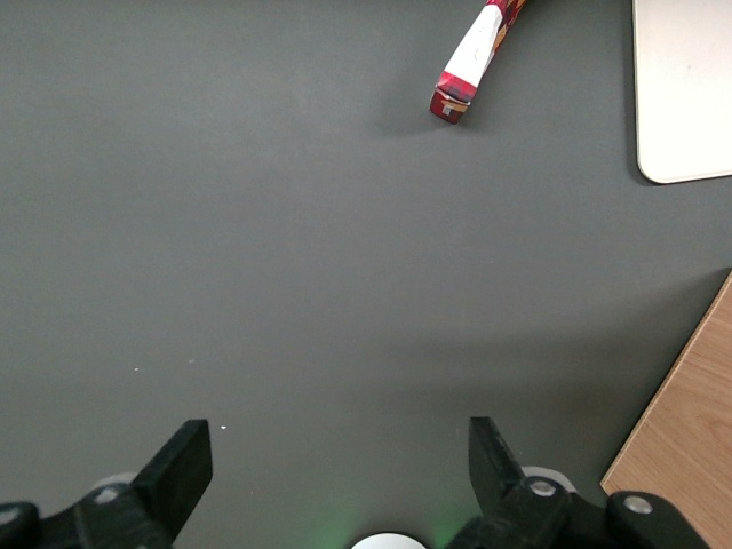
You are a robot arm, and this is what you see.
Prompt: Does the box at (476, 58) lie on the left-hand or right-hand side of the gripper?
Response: Easy: right.

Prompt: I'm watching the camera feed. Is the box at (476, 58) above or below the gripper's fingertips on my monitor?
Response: In the photo, the box at (476, 58) is above the gripper's fingertips.

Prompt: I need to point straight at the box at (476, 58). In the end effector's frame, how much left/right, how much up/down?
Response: Move the gripper 12.3 centimeters to the right and 22.7 centimeters up.

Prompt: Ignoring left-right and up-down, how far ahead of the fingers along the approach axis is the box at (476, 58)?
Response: Close to 32.9 centimeters.

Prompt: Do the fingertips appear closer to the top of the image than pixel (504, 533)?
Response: Yes.

